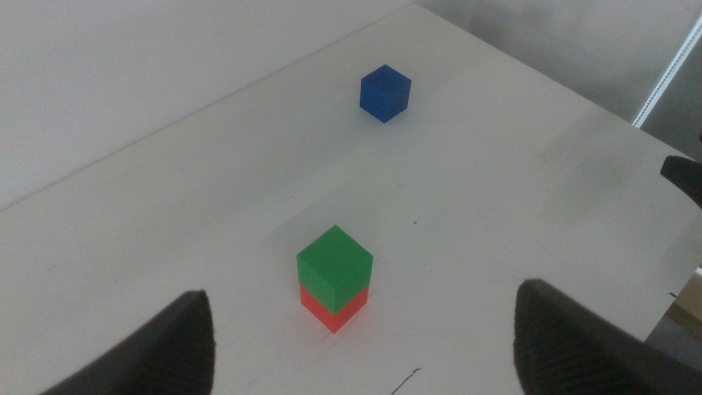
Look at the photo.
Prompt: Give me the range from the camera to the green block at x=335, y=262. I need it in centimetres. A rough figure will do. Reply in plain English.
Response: Along the camera's viewing axis, the green block at x=335, y=262 is 44 centimetres out.

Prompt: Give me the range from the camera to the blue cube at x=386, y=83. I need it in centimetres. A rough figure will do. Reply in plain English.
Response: Along the camera's viewing axis, the blue cube at x=386, y=83 is 69 centimetres out.

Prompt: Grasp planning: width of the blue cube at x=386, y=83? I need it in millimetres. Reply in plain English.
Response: Measured across, the blue cube at x=386, y=83 comes to 75 millimetres.

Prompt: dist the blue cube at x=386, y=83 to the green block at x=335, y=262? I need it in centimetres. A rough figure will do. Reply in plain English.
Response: Between the blue cube at x=386, y=83 and the green block at x=335, y=262, the distance is 34 centimetres.

